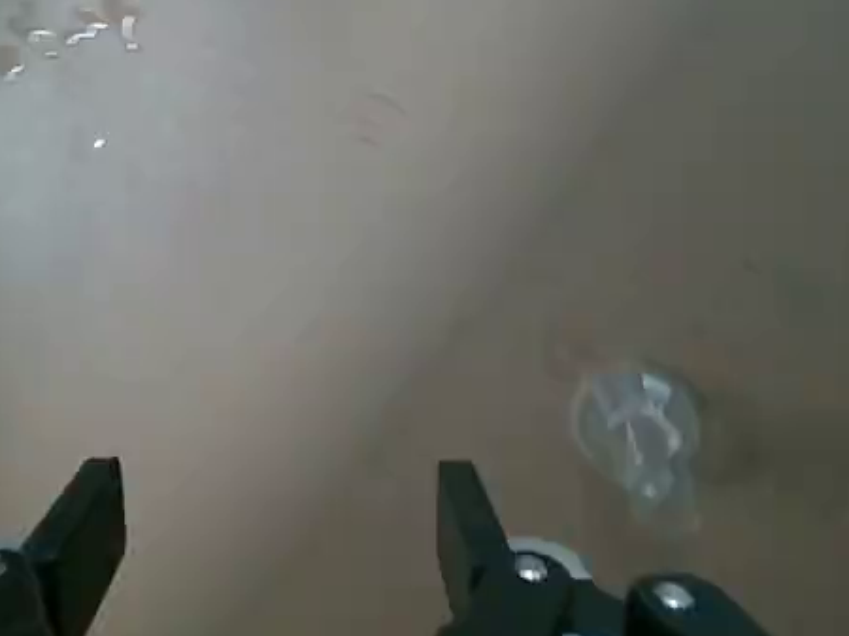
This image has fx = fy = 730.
Operator: Give me the depth of the flask at (636, 433).
Robot: 20.8 inches
Operator: With the gripper opened to 7 inches, will the flask at (636, 433) fit between the fingers?
Robot: Yes
